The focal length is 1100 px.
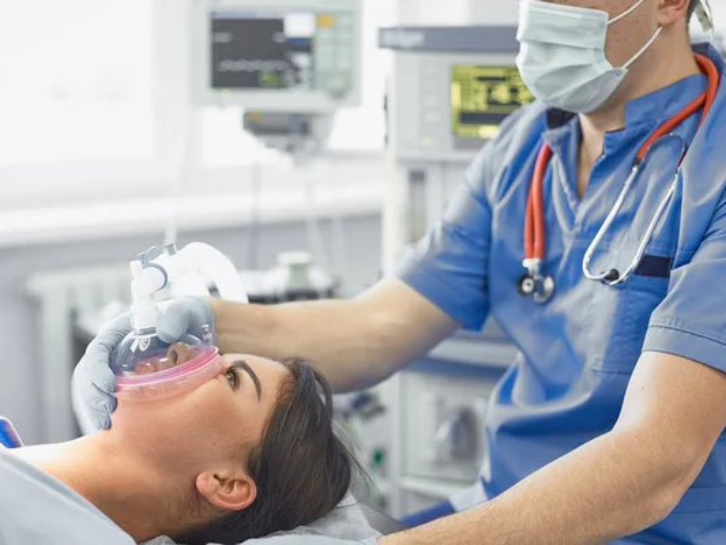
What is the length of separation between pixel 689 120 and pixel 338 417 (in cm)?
147

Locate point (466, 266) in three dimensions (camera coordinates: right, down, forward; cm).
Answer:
(18, -1, 192)

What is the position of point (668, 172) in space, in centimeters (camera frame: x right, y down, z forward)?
(46, -15, 165)

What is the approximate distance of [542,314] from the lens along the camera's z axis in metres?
1.79

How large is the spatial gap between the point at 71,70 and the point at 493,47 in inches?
62.0

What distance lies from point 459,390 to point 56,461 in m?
1.13

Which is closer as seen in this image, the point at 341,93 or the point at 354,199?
the point at 341,93

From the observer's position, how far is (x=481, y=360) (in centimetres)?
233

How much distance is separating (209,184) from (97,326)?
3.00 feet

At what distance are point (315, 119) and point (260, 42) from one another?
233 millimetres

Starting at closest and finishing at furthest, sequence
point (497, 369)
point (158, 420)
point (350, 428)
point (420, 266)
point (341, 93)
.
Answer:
point (158, 420) < point (420, 266) < point (497, 369) < point (341, 93) < point (350, 428)

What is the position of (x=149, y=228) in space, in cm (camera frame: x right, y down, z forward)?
(-61, -13, 317)

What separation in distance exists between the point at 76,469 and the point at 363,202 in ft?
7.55

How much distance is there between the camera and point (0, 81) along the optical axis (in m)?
3.18

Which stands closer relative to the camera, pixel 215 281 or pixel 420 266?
pixel 215 281

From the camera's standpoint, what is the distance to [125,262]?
10.5ft

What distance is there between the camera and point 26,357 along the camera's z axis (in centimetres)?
306

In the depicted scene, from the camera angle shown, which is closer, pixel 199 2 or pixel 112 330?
pixel 112 330

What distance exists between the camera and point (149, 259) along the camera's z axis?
1476mm

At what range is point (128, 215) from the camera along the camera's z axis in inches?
125

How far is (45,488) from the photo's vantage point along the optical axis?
123 centimetres

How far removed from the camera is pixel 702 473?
1590 mm

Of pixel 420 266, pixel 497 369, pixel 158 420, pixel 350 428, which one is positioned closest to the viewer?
pixel 158 420
